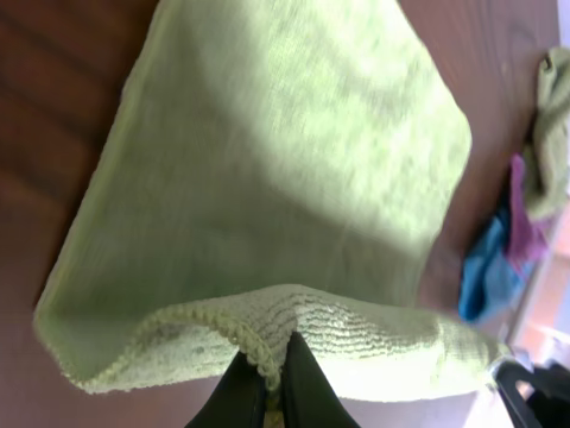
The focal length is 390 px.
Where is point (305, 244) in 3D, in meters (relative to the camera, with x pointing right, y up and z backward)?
(0.011, -0.016, -0.203)

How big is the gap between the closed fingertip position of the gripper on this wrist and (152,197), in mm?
66

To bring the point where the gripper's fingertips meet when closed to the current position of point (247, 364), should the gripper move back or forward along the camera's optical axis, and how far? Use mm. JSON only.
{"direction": "back", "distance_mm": 21}

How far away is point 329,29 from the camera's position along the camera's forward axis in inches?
6.76

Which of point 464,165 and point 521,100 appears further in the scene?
point 521,100

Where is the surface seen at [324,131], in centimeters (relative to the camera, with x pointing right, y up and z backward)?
(1.9, 4.0, -19.0)

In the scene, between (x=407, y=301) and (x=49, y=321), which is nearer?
(x=49, y=321)

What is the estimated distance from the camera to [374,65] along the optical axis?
0.205 m

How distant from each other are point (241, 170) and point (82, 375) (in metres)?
0.090

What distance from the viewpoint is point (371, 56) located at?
0.658 feet

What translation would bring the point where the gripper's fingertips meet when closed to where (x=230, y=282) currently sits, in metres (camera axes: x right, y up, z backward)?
(-0.019, 0.004, -0.072)

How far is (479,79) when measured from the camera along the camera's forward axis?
33.3 centimetres

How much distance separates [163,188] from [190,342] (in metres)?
0.052

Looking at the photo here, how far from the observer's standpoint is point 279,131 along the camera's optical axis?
0.544 feet

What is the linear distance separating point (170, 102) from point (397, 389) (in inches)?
7.21

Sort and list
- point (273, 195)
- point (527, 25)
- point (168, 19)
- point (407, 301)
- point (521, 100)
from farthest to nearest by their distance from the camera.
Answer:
point (521, 100)
point (527, 25)
point (407, 301)
point (273, 195)
point (168, 19)

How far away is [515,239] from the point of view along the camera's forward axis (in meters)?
0.477

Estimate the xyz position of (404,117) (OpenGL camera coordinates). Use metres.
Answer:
(0.074, 0.061, -0.244)

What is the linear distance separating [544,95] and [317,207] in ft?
1.464

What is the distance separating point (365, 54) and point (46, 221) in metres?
0.163

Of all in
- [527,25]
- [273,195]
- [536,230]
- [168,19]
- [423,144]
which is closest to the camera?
[168,19]

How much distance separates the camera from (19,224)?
10.3 cm

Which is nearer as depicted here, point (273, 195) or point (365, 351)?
point (365, 351)

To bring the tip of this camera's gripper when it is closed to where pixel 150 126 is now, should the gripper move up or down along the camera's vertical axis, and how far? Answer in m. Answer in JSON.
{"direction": "up", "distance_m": 0.062}

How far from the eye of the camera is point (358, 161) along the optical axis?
0.720 feet

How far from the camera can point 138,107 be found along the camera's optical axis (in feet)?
0.386

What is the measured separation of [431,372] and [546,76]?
42.3cm
